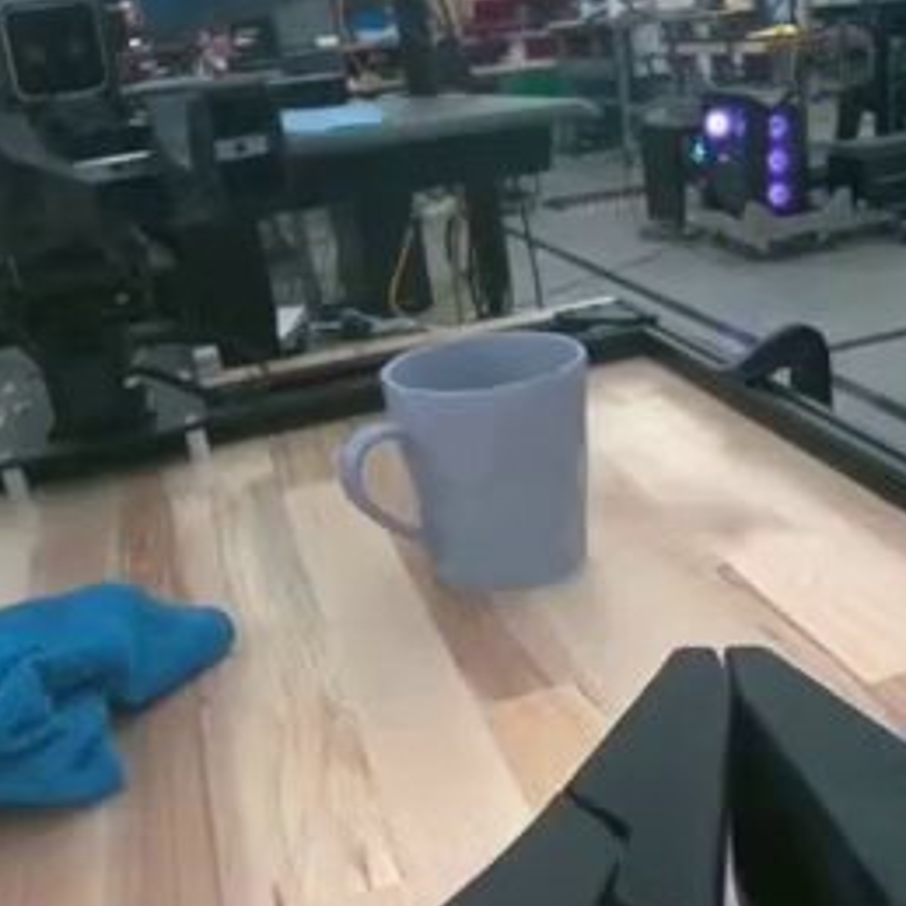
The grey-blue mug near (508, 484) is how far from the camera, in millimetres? 480 mm.
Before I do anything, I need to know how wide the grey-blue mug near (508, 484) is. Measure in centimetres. 10.4 cm.
